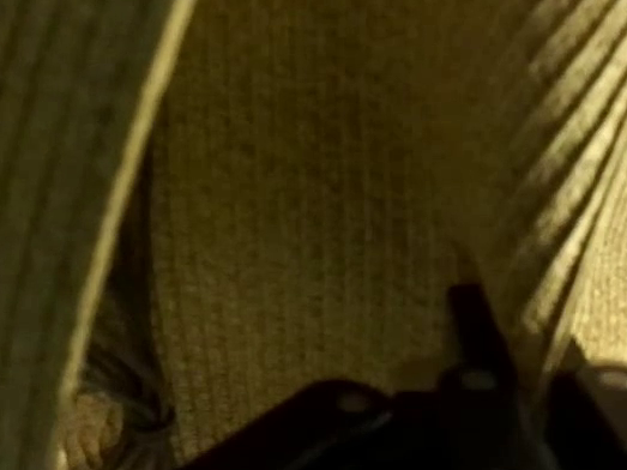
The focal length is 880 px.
What's the depth of point [408, 199] in this frame? No need to be exact.
Approx. 14 centimeters.

What's the depth of point [261, 44] in this frame? No need to be exact.
Approx. 14 centimeters.

What's the depth of the hat @ [302, 150] in this frame? No need to be exact.
Approx. 15 centimeters.

What's the depth of point [392, 283] in this frame? No need to be exact.
Approx. 15 centimeters.

What's the depth of point [511, 253] in this frame? No need to be exact.
Approx. 12 centimeters.

